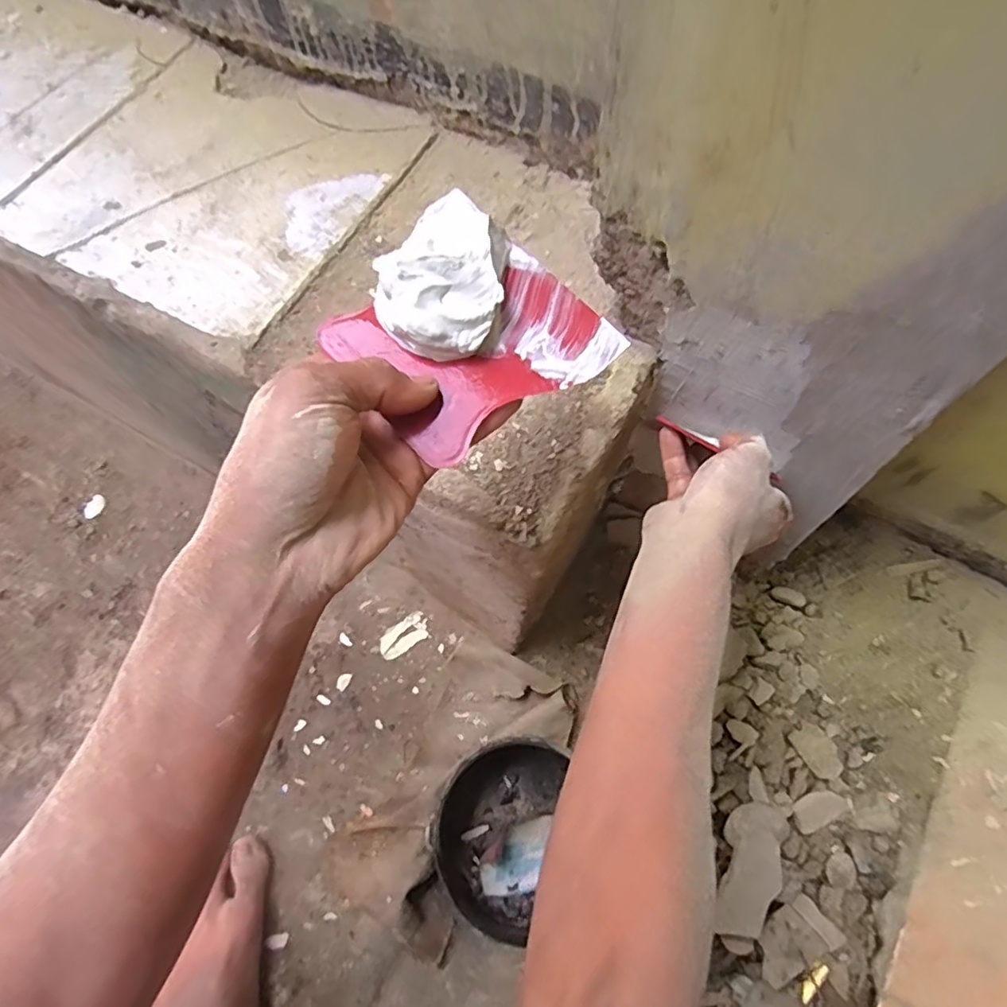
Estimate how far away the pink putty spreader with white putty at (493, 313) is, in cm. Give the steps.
Edge pixels: (427, 206), (597, 376)
Real span ≈ 11.5 cm
Span in the image = √((597 - 427)² + (376 - 206)²) = 240 px
Focal length ≈ 610 px
Depth = focal length · real span / span in the image = 610 · 11.5 / 240 = 29.2 cm
